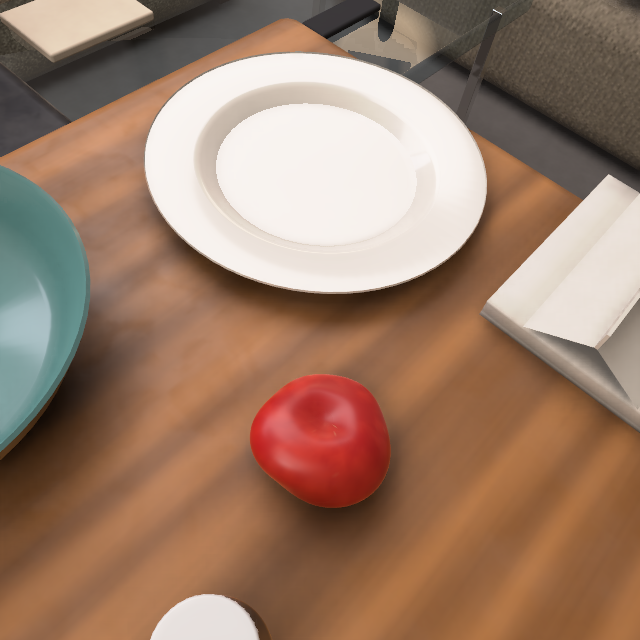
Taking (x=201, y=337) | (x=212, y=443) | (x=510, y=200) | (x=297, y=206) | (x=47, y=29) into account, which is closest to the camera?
(x=212, y=443)

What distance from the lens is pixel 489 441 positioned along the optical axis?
33.2 centimetres

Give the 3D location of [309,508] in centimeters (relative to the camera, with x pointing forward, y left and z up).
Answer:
(30.2, 0.5, -9.6)

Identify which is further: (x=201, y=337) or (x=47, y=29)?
(x=47, y=29)

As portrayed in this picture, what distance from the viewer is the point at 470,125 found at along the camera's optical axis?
1705 mm

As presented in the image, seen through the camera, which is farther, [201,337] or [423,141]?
[423,141]

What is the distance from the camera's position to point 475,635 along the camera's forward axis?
0.912ft

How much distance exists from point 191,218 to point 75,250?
8.6 cm

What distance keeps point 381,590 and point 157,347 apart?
0.582 ft

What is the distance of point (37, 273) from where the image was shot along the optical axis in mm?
339

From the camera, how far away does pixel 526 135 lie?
67.20 inches

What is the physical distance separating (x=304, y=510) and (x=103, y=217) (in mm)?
230

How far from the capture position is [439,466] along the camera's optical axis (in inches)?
12.65

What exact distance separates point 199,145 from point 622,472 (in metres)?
0.34

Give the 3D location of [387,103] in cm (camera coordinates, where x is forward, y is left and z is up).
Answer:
(46.4, -5.3, 16.9)

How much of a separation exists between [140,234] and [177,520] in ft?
0.61

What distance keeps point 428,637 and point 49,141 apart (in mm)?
396

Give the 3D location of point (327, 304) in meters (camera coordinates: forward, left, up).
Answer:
(0.372, -0.005, 0.010)

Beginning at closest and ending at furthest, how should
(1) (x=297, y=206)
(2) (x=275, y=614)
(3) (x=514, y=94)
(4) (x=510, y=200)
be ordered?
1. (2) (x=275, y=614)
2. (1) (x=297, y=206)
3. (4) (x=510, y=200)
4. (3) (x=514, y=94)

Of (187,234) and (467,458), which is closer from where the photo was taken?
(467,458)

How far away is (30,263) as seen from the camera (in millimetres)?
342

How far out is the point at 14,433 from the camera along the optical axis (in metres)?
0.25

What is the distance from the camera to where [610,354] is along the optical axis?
0.34 meters
